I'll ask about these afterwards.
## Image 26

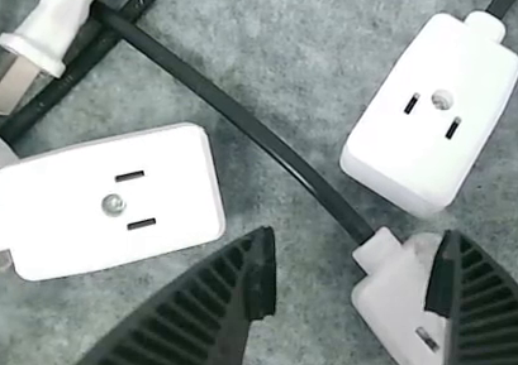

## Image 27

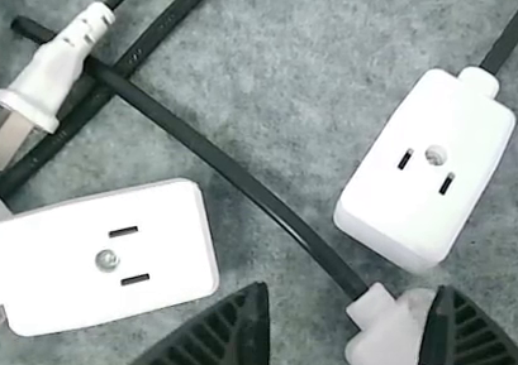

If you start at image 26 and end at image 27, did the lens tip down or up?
up
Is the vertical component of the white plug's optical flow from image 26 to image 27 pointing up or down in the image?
down
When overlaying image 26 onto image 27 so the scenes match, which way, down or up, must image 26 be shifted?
down
